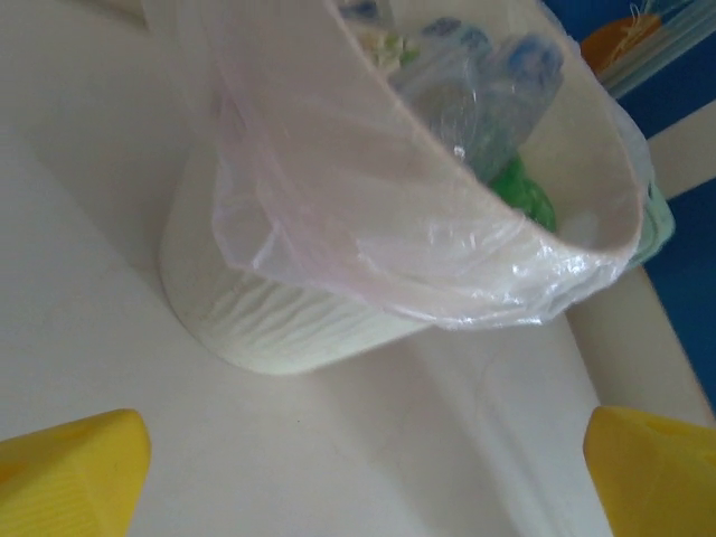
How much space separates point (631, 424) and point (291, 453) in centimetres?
34.9

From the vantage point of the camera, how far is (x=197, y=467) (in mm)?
336

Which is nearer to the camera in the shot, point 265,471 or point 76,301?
point 76,301

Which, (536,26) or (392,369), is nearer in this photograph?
(536,26)

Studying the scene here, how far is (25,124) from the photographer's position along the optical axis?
37.1 cm

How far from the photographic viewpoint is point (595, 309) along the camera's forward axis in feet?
2.568

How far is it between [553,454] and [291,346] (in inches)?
17.82

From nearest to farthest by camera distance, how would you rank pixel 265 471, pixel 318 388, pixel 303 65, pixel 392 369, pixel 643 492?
pixel 643 492 → pixel 303 65 → pixel 265 471 → pixel 318 388 → pixel 392 369

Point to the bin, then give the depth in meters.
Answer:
[269, 330], 0.308 meters

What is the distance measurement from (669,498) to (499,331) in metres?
0.588

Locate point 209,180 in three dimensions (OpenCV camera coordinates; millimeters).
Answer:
(-86, -51, 254)

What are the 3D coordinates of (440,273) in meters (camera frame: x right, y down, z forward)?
(0.036, 0.003, 0.195)

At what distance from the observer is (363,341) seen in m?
0.310

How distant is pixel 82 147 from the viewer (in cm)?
39.1

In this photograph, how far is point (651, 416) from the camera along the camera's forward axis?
8.5 cm

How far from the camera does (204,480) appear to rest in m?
0.335

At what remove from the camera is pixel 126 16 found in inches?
19.11

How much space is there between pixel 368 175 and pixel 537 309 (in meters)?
0.126
